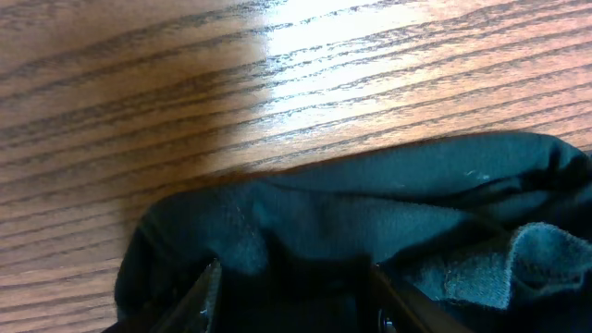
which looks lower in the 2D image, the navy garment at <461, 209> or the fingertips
the fingertips

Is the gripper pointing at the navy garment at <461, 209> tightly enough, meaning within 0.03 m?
no

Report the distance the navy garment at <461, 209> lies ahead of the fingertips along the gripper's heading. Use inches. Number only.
1.3

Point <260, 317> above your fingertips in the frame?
no

